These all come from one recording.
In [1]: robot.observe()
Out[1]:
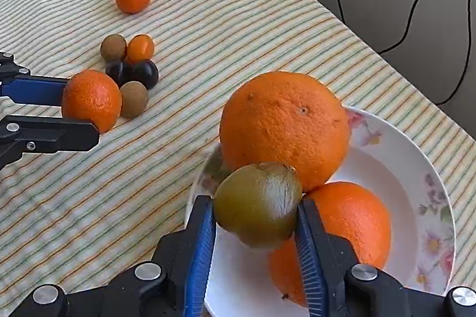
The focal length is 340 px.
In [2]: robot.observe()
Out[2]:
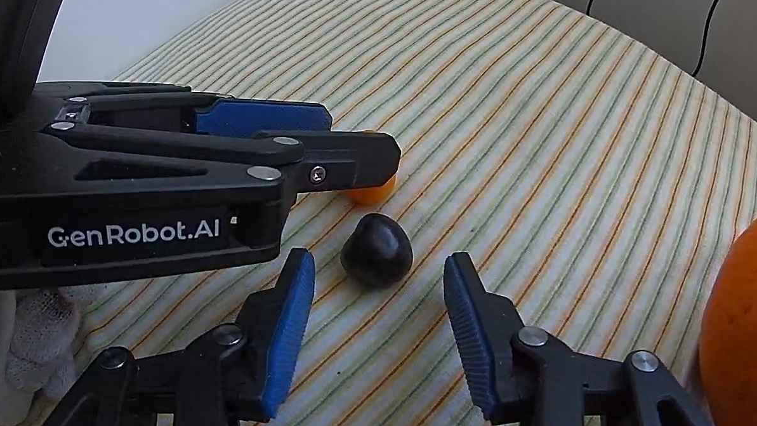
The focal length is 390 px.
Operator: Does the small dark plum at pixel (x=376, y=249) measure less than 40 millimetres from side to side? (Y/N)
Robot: Y.
